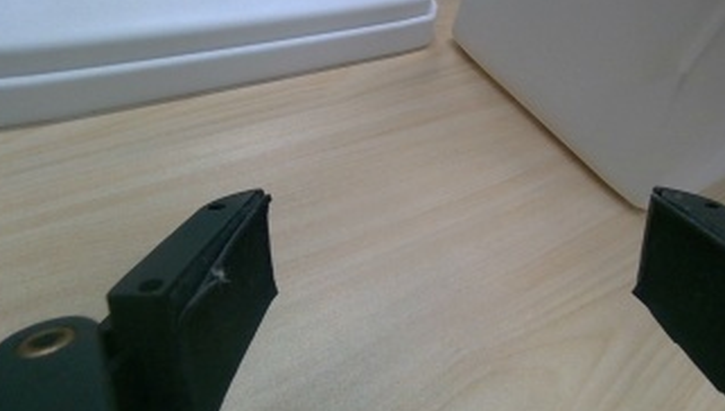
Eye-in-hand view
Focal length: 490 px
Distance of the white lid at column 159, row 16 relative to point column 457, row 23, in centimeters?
My estimate is 17 centimeters.

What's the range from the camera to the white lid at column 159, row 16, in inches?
9 inches, roughly.

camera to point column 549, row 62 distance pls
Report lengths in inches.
Depth: 10 inches.

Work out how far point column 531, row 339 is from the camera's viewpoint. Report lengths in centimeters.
Estimated at 19 centimeters.

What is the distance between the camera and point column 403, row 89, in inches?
Looks like 11 inches.

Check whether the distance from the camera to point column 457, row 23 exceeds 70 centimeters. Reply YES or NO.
NO

